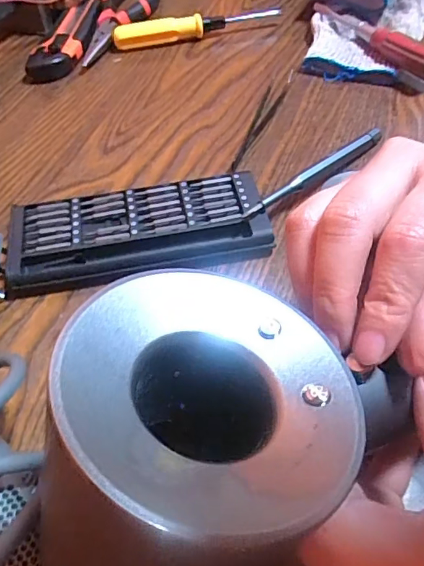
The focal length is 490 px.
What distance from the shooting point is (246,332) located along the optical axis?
141mm

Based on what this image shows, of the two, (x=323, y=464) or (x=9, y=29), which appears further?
(x=9, y=29)

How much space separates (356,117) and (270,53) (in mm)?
119

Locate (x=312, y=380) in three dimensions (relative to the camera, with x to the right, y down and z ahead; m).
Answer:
(0.027, 0.026, 0.131)

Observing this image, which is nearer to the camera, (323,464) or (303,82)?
(323,464)

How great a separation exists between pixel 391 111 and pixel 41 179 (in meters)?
0.273

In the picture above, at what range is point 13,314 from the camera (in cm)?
27.3

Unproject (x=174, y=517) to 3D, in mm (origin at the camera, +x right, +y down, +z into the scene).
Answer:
(-7, 43, 92)

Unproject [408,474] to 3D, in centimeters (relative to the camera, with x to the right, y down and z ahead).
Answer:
(6.2, 6.0, 15.7)

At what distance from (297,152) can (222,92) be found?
3.80 inches

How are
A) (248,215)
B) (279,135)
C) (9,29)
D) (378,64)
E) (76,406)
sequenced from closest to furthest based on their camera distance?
(76,406) → (248,215) → (279,135) → (378,64) → (9,29)

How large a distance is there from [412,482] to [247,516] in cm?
8.3

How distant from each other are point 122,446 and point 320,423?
4.9 cm

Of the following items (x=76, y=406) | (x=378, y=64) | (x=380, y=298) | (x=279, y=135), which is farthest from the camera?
(x=378, y=64)

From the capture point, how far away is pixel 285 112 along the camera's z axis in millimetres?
380

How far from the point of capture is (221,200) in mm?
307

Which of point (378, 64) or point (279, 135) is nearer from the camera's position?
point (279, 135)

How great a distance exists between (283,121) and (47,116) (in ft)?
0.622

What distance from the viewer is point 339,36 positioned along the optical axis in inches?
16.67

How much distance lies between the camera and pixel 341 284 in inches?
6.14

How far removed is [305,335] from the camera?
0.143 meters

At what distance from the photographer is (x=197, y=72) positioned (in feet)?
1.379

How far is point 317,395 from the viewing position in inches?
5.01
